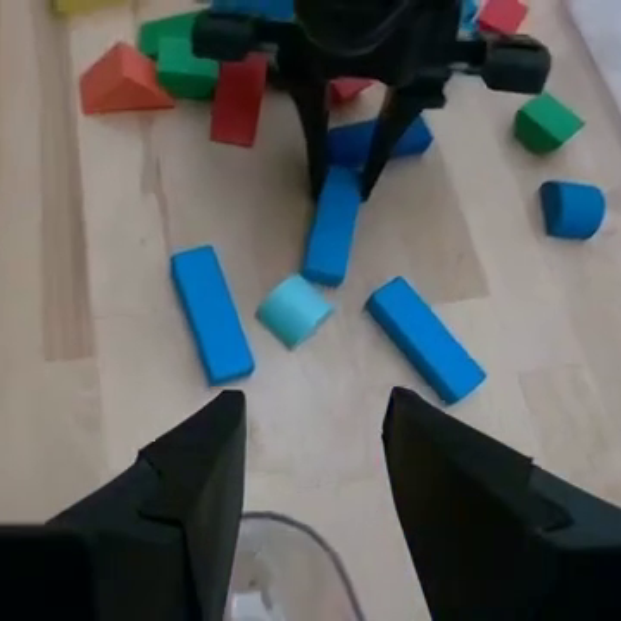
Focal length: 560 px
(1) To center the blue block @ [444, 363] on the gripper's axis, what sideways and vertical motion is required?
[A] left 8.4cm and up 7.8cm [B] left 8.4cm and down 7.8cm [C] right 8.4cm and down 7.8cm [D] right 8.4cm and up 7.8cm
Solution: C
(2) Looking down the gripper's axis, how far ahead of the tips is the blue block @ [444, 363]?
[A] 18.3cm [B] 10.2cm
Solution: A
